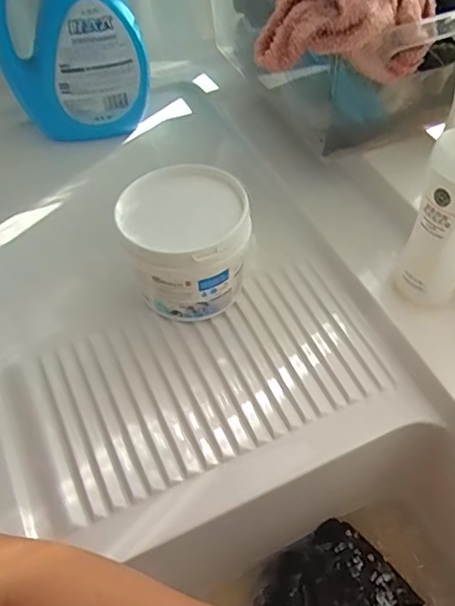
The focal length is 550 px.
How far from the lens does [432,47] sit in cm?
57.5

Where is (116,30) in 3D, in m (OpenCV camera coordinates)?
(-0.128, -0.316, 0.677)

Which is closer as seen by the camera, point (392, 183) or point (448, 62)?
point (448, 62)

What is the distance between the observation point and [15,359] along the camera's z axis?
21.10 inches

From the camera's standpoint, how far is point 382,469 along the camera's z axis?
1.742 feet

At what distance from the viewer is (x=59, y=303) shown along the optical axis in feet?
1.922

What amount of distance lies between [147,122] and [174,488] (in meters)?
0.538

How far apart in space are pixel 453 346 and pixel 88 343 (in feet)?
1.488

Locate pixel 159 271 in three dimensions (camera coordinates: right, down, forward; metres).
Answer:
(-0.060, -0.027, 0.498)

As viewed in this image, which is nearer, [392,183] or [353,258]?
[392,183]

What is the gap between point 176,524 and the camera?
43.6 centimetres

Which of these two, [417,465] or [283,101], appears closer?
[417,465]

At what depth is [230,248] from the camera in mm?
487

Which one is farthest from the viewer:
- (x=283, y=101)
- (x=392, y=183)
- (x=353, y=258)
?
(x=283, y=101)

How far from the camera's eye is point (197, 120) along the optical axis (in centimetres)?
82.3

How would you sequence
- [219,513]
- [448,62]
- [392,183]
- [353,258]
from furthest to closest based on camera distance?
1. [353,258]
2. [392,183]
3. [448,62]
4. [219,513]

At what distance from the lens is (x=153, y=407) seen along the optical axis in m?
0.496

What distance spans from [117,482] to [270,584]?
20.7 centimetres

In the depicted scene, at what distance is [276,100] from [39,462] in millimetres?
621

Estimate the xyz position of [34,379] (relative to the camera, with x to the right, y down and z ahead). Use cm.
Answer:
(-18.0, 7.2, 51.9)

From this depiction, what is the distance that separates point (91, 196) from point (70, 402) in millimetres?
298

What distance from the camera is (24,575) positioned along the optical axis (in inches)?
11.90

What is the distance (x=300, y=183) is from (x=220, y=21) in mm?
303
